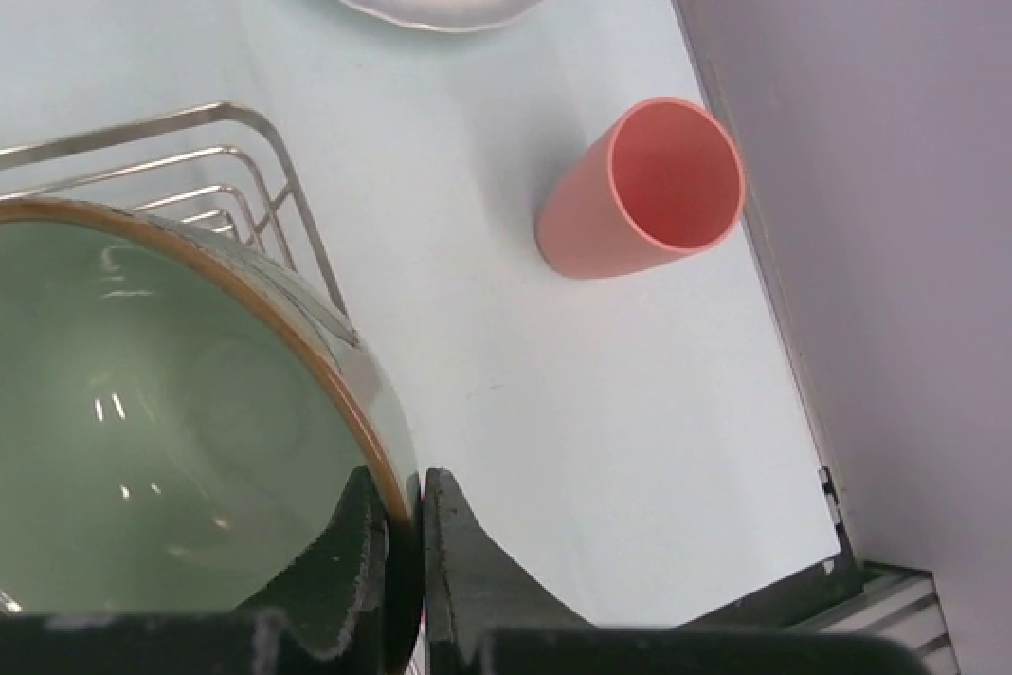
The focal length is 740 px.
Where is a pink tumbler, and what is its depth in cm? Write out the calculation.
Location: (656, 194)
Edge pixels: (573, 276), (722, 127)
Span in pixels = sqrt((722 - 573)**2 + (276 - 127)**2) = 211 px
Real span ~ 11.0 cm
Distance from the camera = focal length * real span / span in pixels = 740 * 11.0 / 211 = 38.6 cm
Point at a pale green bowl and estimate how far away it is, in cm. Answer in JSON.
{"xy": [129, 416], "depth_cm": 17.4}
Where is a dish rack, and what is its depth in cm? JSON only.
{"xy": [209, 165], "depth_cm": 39.7}
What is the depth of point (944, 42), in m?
0.404
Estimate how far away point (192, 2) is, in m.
0.402
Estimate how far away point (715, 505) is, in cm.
47.1
